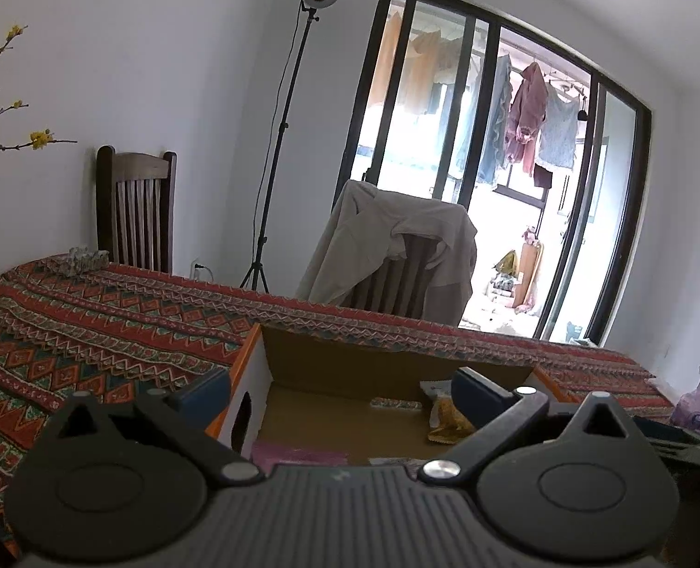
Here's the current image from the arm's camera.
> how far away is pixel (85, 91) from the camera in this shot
47 cm
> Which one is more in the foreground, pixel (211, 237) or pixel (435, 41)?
pixel (211, 237)
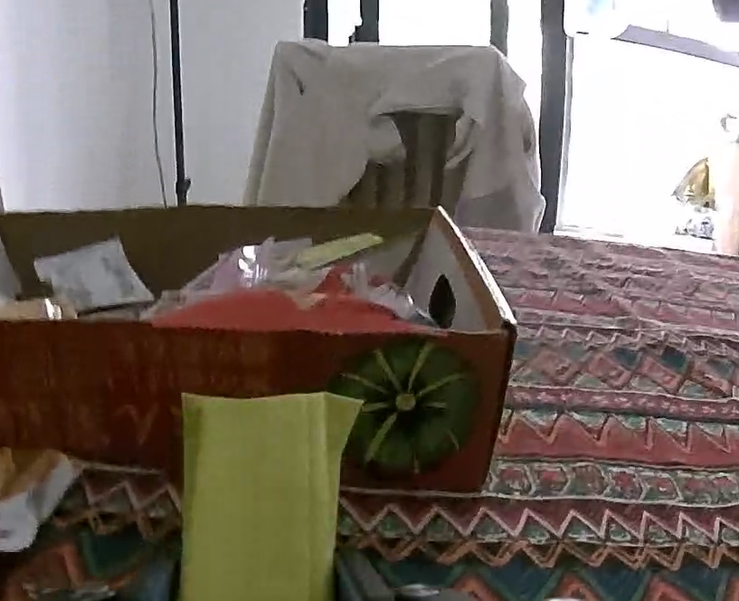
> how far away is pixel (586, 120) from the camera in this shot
342 cm
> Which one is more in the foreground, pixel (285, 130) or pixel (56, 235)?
pixel (56, 235)
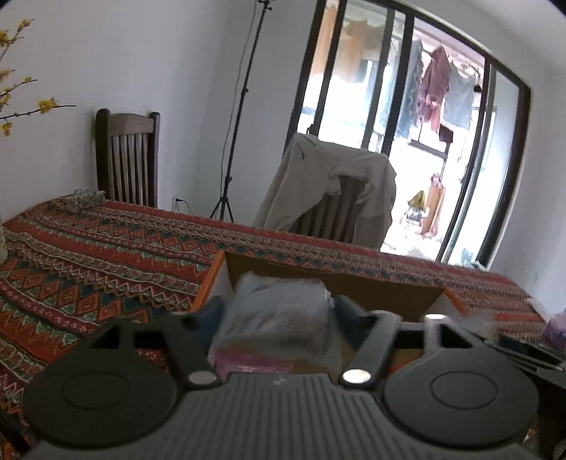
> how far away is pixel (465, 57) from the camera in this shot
195 cm
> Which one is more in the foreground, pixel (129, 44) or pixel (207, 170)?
pixel (129, 44)
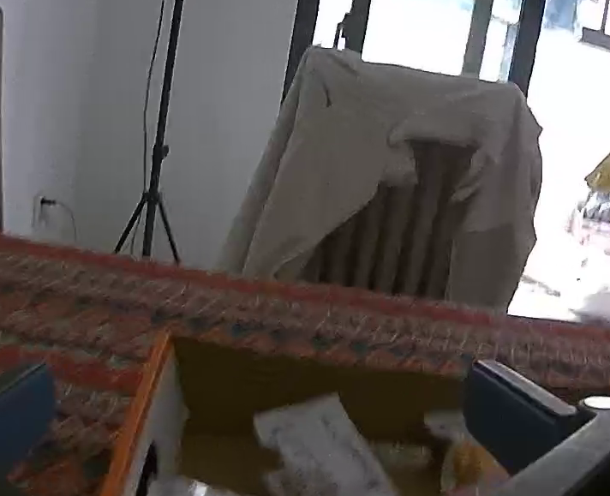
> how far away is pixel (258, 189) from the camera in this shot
125 cm
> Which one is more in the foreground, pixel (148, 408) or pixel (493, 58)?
pixel (148, 408)
